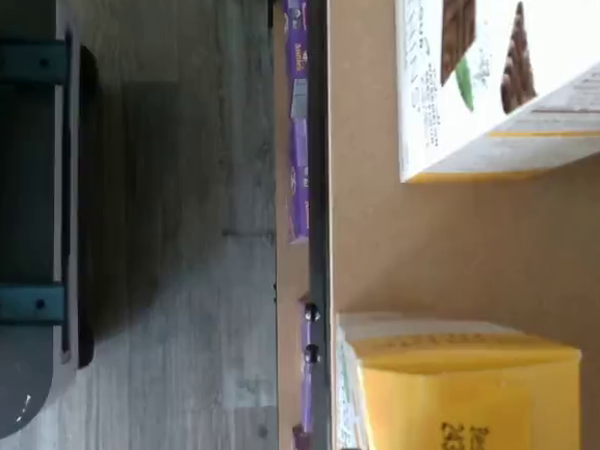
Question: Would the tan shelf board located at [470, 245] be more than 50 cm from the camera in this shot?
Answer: No.

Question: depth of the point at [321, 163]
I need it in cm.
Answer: Around 28.1 cm.

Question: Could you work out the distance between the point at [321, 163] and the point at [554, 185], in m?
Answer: Around 0.100 m.

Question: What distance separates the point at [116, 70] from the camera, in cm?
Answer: Around 98.3 cm.

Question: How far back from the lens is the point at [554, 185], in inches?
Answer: Around 10.4 in.

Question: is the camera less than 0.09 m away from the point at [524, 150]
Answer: No.

